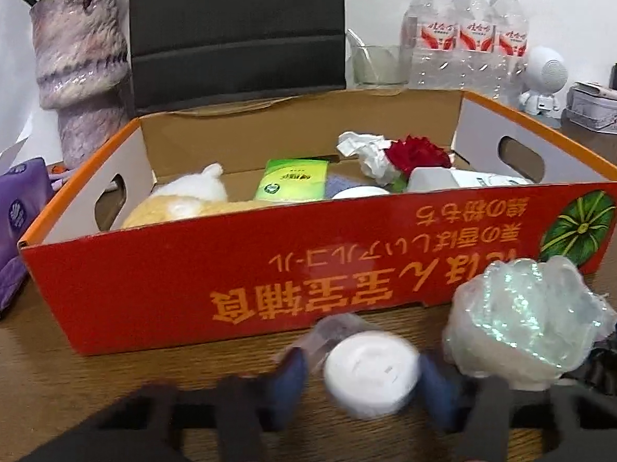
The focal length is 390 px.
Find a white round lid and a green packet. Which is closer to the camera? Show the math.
White round lid: at (371, 373), depth ≈ 13.5 cm
Green packet: at (293, 181), depth ≈ 27.9 cm
Compare the depths: 13.5 < 27.9
Answer: white round lid
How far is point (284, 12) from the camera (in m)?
0.37
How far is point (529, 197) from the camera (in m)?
0.18
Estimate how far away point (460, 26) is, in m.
0.47
